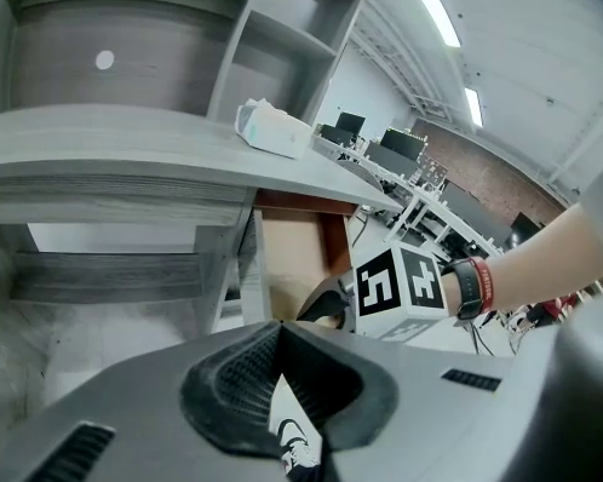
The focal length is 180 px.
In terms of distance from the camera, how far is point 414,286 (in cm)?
13.2

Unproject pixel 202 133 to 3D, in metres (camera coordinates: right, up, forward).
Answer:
(-0.126, 0.141, 0.194)

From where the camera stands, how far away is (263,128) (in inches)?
8.13

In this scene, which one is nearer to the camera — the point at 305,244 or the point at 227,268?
the point at 227,268

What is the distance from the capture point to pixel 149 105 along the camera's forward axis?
0.28 m

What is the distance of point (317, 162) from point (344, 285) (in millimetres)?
236

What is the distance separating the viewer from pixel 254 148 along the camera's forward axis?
218 millimetres

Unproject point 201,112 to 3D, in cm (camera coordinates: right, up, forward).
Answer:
(-24.5, 32.9, 35.7)

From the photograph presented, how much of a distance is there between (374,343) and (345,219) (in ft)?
0.88

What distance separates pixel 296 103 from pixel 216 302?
1.853 ft

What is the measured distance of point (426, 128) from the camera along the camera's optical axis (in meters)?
3.48

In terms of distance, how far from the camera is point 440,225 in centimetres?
353.7

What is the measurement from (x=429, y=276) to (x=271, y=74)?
1.853 feet

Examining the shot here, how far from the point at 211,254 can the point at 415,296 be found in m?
0.34

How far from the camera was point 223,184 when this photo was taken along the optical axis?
16.7 cm

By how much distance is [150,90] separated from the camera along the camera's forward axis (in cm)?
25.9

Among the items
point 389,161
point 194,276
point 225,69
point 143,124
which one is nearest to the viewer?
point 143,124

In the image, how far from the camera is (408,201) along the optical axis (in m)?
2.39

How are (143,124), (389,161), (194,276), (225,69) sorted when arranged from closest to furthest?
(143,124) → (225,69) → (194,276) → (389,161)

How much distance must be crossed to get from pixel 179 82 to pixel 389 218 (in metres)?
2.83

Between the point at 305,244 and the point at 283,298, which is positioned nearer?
the point at 283,298

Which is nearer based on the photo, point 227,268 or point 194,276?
point 227,268

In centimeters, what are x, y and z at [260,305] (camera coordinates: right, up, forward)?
(-4.8, -7.9, 21.1)
